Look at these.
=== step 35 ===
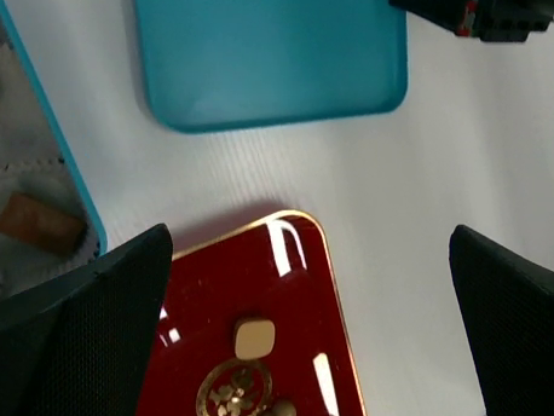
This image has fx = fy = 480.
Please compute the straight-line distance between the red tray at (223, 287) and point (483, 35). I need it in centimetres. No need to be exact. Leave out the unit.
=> 22
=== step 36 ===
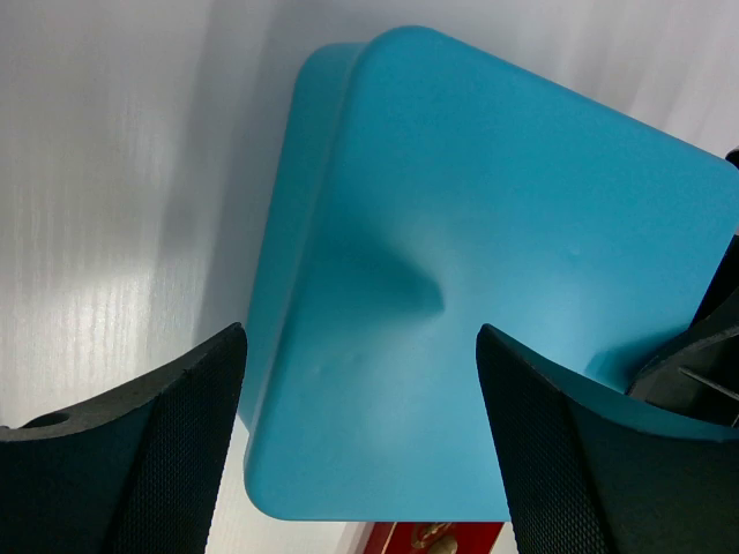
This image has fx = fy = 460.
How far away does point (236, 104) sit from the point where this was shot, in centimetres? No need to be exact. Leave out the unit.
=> 17
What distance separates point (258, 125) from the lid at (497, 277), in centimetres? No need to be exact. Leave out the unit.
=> 11
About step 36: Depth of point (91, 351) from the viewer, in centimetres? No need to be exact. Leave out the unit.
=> 17
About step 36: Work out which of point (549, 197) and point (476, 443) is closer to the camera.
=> point (549, 197)
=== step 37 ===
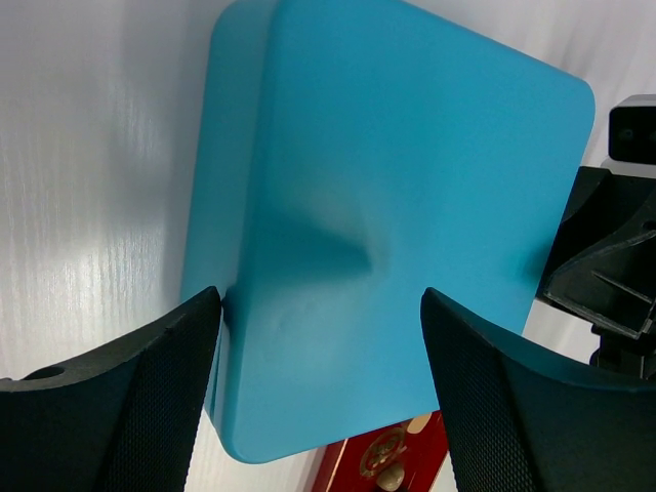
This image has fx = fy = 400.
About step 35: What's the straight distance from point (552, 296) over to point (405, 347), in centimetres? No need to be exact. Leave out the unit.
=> 34
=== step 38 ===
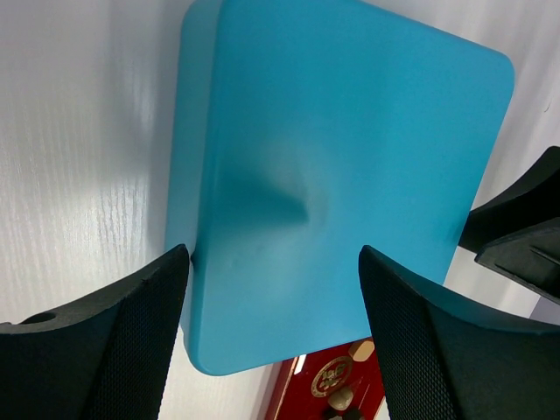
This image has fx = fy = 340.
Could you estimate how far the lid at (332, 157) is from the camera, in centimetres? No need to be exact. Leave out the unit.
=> 16
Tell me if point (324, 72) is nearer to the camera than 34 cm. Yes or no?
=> yes
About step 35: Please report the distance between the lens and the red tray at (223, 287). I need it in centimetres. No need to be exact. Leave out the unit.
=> 32
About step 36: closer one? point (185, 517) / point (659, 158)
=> point (185, 517)
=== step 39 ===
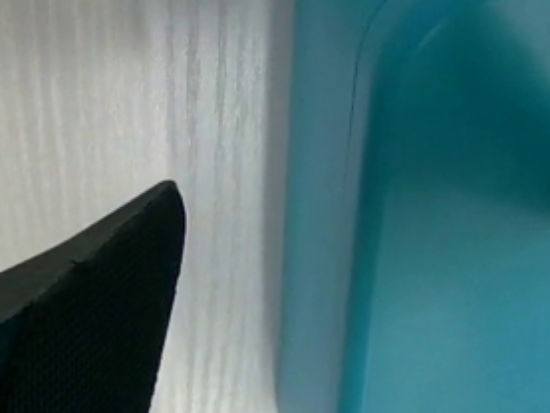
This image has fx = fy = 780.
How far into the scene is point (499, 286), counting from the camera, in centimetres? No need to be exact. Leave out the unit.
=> 15
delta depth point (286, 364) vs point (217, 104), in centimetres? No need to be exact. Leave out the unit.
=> 4
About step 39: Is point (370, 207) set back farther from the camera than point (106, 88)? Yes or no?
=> no
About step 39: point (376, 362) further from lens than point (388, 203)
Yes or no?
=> yes
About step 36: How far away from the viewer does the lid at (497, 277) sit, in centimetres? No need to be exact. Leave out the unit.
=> 16
